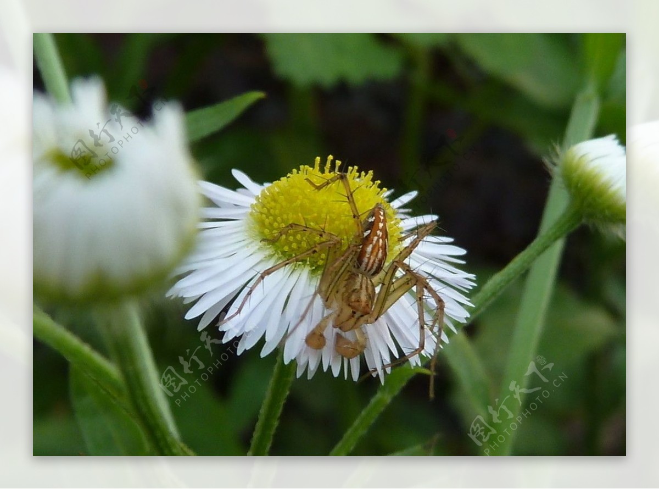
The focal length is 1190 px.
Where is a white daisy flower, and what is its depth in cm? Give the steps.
Position in the image: (318, 277)
Edge pixels: (194, 251), (468, 301)
Size in pixels = sqrt((468 - 194)^2 + (301 - 251)^2) = 279 px
Actual size: about 1.5 cm
Distance = focal length * actual size / size in pixels = 1190 * 1.5 / 279 = 6.4 cm
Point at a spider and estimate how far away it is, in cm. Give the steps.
Position in the image: (361, 278)
Edge pixels: (307, 178), (432, 393)
Size in pixels = sqrt((432 - 307)^2 + (393 - 178)^2) = 249 px
Actual size: about 1.4 cm
Distance = focal length * actual size / size in pixels = 1190 * 1.4 / 249 = 6.7 cm
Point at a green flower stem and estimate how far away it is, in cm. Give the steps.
Position in the image: (543, 266)
Edge pixels: (498, 453), (590, 84)
Size in pixels = sqrt((590 - 498)^2 + (453 - 84)^2) = 380 px
Actual size: about 2.3 cm
Distance = focal length * actual size / size in pixels = 1190 * 2.3 / 380 = 7.2 cm
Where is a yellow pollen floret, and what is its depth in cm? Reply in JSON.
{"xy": [318, 211], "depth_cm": 6.5}
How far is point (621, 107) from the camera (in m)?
0.075
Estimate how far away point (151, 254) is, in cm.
5.1
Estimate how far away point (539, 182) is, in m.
0.075
